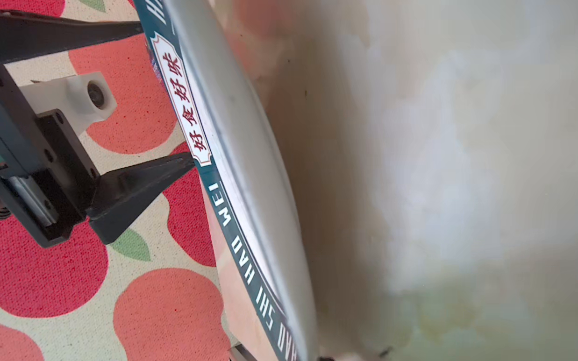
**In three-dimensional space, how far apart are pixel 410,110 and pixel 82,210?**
Pixel 410,110 and pixel 82,210 are 0.218 meters apart.

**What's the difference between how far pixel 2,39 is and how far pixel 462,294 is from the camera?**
The extra depth of pixel 2,39 over pixel 462,294 is 0.095 meters.

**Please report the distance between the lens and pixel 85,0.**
Seen from the camera, pixel 85,0 lies at a depth of 0.480 meters.

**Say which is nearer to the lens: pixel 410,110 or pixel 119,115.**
Weighing pixel 410,110 against pixel 119,115 for camera distance, the nearer is pixel 410,110.

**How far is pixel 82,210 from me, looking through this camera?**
The range from the camera to pixel 82,210 is 0.211 meters.

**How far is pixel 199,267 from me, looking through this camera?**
Seen from the camera, pixel 199,267 lies at a depth of 0.445 meters.

